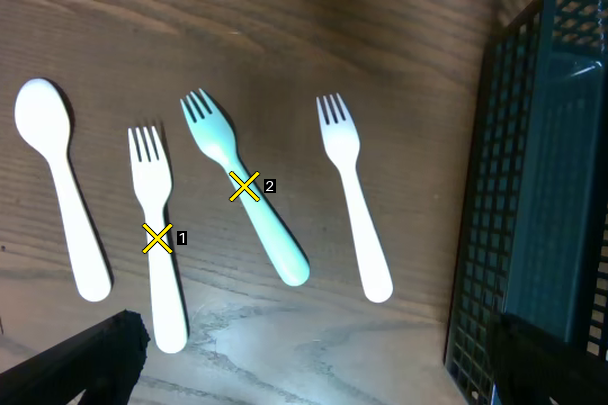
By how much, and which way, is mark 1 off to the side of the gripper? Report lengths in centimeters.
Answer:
left: 11.0 cm
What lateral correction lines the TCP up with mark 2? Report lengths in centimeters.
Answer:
left: 4.9 cm
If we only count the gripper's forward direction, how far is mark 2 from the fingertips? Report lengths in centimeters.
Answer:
about 17.4 cm
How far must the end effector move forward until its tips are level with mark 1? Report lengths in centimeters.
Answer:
about 15.3 cm
